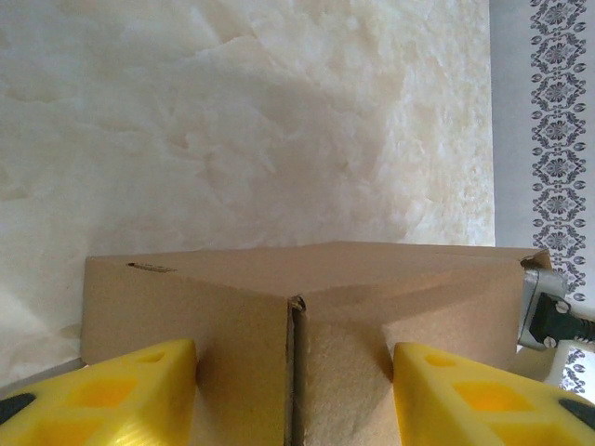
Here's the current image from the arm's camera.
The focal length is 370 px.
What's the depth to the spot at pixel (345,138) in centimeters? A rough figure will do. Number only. 32
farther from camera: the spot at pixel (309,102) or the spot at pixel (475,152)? spot at pixel (475,152)
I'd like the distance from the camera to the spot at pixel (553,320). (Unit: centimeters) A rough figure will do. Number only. 19
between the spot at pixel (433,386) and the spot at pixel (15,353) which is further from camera spot at pixel (15,353)
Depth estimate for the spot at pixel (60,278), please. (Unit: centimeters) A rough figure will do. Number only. 17
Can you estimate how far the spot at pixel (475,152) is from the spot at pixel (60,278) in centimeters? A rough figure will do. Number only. 54
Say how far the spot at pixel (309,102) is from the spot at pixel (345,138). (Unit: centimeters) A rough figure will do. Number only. 5
